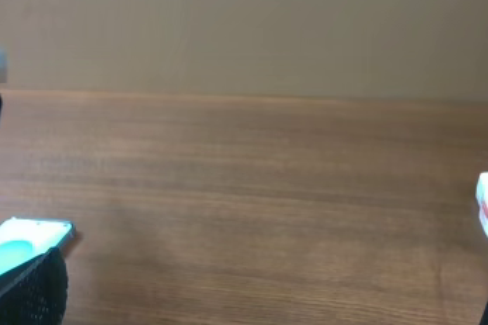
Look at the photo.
TCP approach distance the phone near <24, 238>: 0.22 m
sideways alignment to the phone near <24, 238>: left: 0.22 m
